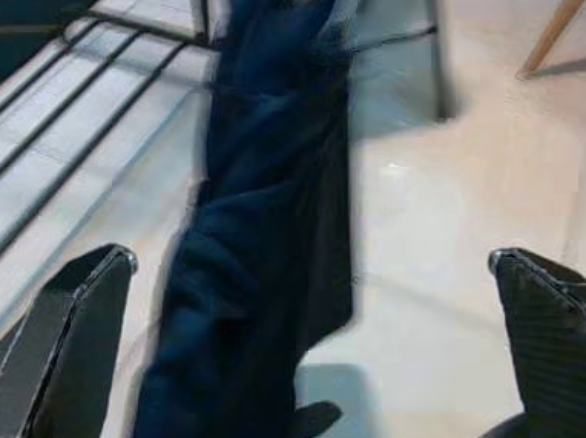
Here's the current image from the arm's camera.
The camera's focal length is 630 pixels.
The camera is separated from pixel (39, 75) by 1.290m.
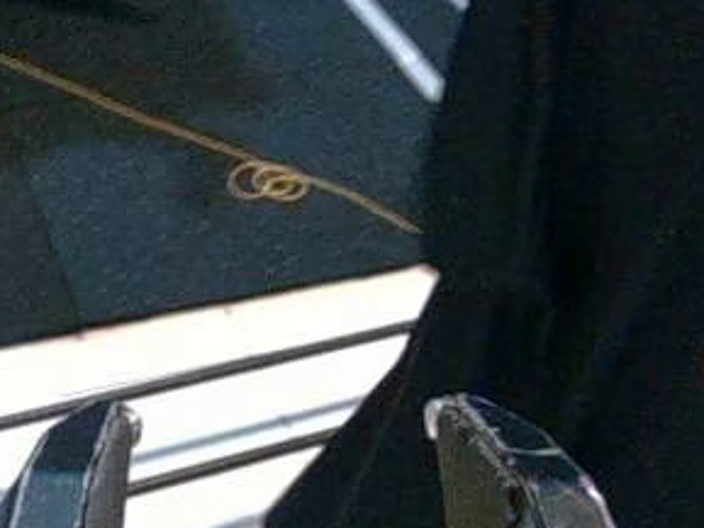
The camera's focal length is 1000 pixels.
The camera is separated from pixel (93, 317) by 1.134m.
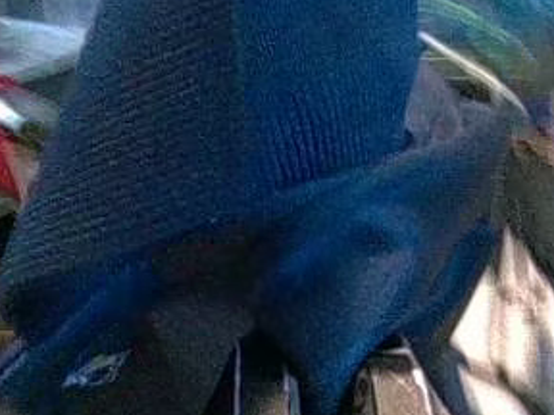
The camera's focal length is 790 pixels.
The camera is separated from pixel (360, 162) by 0.097m.
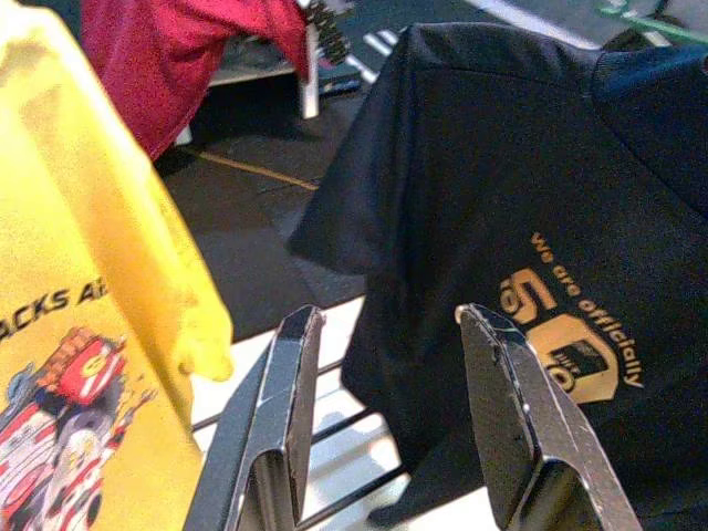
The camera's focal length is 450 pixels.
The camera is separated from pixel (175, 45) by 1.066m.
